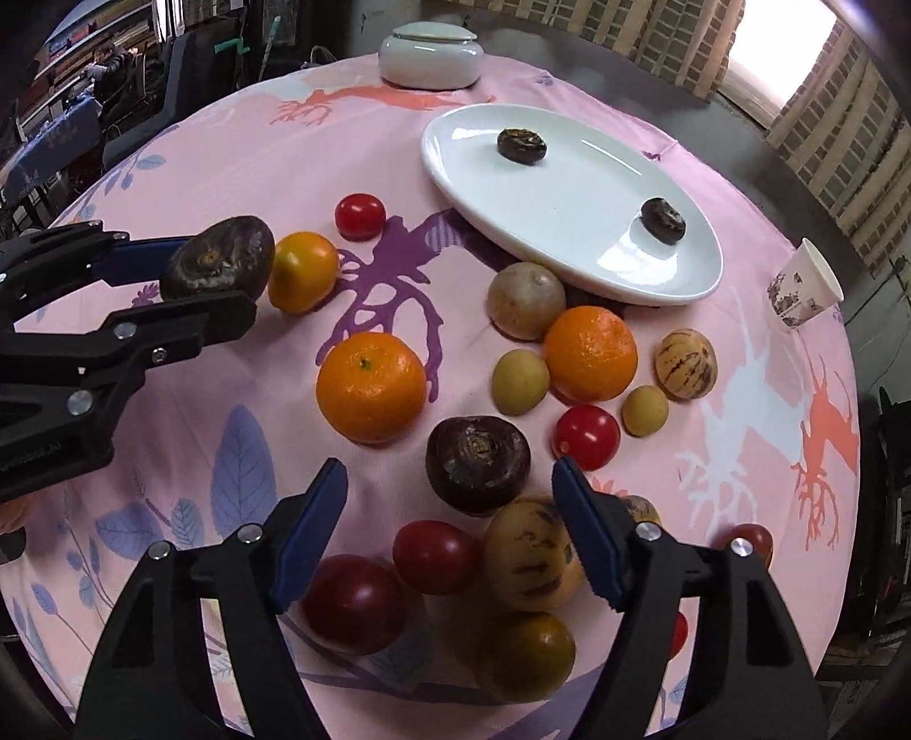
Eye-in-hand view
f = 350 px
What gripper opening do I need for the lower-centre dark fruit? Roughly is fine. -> 4 cm
